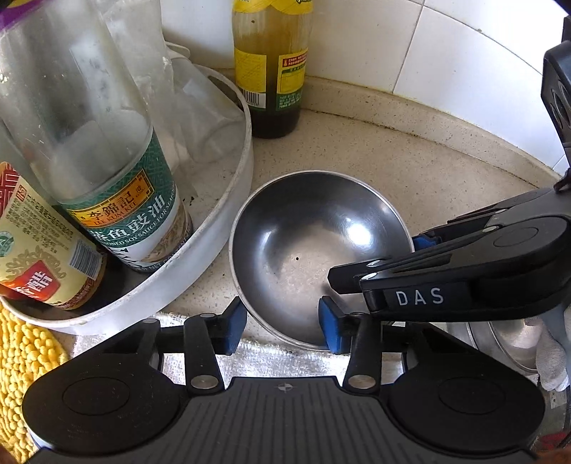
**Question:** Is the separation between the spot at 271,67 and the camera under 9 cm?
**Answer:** no

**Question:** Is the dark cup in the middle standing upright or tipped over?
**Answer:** Tipped on its side

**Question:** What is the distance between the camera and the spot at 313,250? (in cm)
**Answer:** 17.1 cm

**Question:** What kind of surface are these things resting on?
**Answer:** They are on a beige countertop, with a pale cloth spread over part of it.

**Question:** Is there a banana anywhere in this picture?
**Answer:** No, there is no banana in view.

